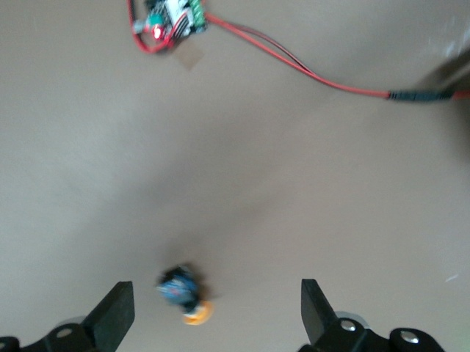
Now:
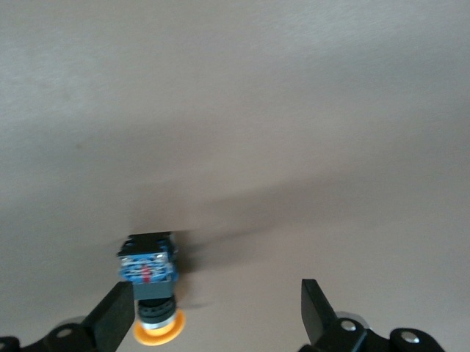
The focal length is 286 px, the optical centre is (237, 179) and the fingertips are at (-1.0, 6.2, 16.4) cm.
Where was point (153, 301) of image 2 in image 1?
[187, 302]
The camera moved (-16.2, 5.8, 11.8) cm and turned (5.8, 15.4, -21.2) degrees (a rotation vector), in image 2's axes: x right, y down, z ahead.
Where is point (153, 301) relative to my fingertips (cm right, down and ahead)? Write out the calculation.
In image 1: (187, 302)
Lens distortion: small
Corrected for the turn = (187, 302) rotated by (-5.8, -15.4, 21.2) degrees = (42, 307)
Shift in x = 42 - 153 = -111 px
Pixels from centre = 42 - 237 = -195 px
Depth = (focal length * move right - pixels from centre * move ahead) / shift = (286 * (-16.2) - (-195) * 11.8) / (-111) = (-4633.2 - (-2301)) / (-111) = -2332.2 / (-111) = 21.0 cm
Right of the camera = (x - centre x) * depth / focal length = (153 - 237) * 21.0 / 286 = -6.2 cm
Down from the camera = (y - centre y) * depth / focal length = (301 - 179) * 21.0 / 286 = 9.0 cm
Offset = (right, down, depth) - fingertips = (-6.2, 9.0, 21.0) - (-1.0, 6.2, 16.4) = (-5.2, 2.8, 4.6) cm
Would the fingertips close on that exact spot? no
